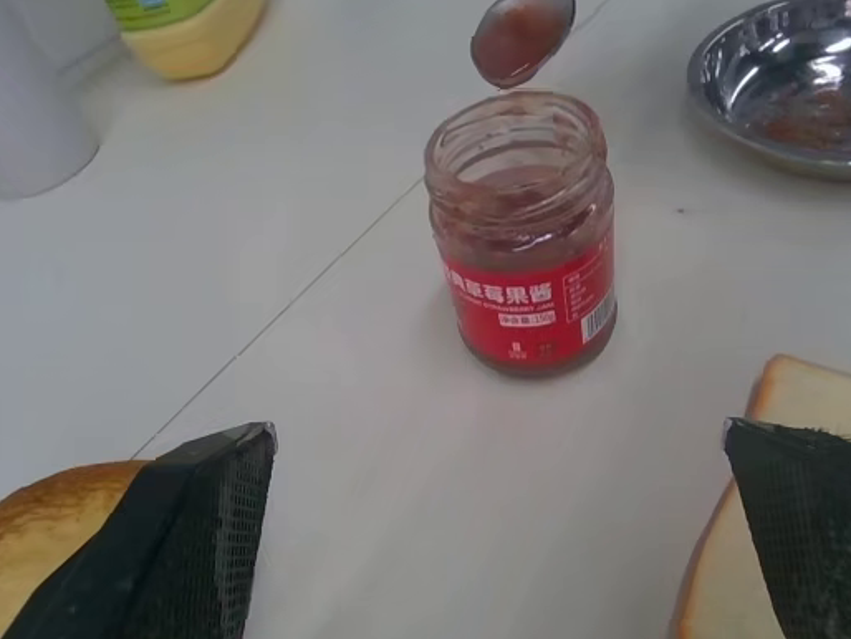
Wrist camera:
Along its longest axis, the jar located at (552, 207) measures 8.9 cm.
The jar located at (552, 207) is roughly 5.2 cm across.
